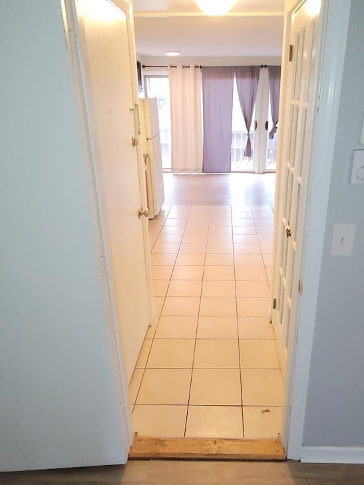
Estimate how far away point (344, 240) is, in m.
1.398
